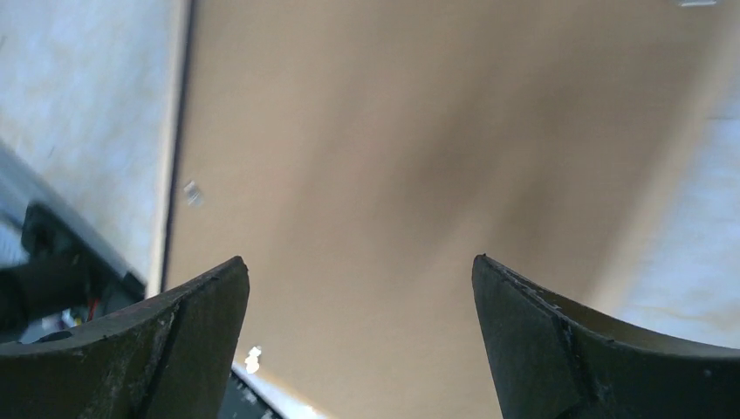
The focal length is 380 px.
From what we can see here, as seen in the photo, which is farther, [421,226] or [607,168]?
[421,226]

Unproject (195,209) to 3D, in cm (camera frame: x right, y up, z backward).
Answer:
(-14.5, 0.2, -31.2)

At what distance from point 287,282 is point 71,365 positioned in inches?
8.98

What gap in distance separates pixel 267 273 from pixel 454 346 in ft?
0.483

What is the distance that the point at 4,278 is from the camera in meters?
0.342

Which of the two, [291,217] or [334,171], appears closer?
[334,171]

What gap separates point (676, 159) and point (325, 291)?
0.218 meters

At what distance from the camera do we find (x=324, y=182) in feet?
0.843

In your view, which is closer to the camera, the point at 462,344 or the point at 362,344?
the point at 462,344

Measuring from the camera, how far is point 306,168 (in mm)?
261

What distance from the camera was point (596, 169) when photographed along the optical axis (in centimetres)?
19.2

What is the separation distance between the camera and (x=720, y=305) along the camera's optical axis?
0.626 feet

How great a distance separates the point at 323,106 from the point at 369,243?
0.310 feet

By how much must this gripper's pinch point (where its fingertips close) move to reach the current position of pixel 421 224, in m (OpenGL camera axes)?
(0.035, 0.013, -0.086)

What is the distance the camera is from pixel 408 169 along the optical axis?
0.232 meters

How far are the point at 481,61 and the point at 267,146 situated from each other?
0.154 m

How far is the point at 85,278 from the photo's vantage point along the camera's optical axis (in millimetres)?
388

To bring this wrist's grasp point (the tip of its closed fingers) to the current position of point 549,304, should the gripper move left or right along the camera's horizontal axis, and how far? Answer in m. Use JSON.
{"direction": "right", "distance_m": 0.049}

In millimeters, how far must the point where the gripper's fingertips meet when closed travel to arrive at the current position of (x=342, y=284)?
121

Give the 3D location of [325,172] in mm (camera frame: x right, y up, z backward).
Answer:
(-30, 27, -255)

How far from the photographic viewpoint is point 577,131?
19.3 centimetres

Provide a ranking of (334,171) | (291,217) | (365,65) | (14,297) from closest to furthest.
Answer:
(365,65), (334,171), (291,217), (14,297)

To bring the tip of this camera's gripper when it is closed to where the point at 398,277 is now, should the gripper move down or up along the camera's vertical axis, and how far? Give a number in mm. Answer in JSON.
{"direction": "down", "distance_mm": 22}

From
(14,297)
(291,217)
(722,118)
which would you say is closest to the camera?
(722,118)

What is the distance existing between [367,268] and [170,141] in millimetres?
202

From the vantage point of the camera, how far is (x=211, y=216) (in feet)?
1.003

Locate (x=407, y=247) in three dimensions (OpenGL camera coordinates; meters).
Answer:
(0.024, -0.023, -0.241)
